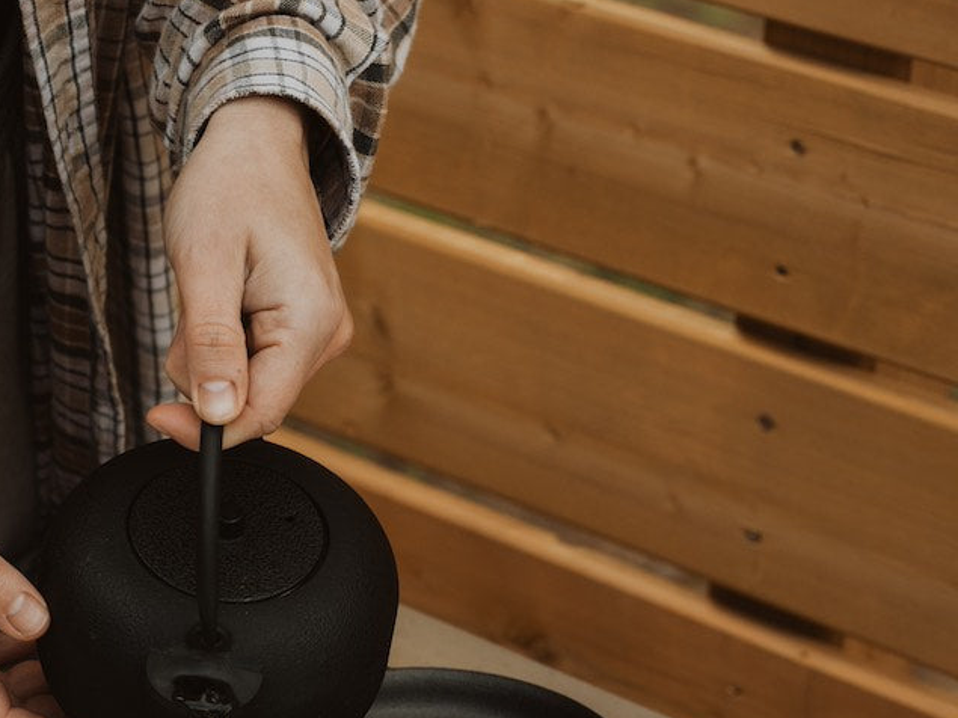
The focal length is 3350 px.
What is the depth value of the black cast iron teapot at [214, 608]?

Maybe 139.2 centimetres.

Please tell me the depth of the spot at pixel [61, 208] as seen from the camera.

It's about 176.6 centimetres away.

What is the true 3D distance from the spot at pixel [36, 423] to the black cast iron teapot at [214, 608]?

51.4 centimetres or so.

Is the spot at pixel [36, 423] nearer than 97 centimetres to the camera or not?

Nope.

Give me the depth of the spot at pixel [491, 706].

I'd say 165.1 centimetres.

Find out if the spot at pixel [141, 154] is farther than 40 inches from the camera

Yep.

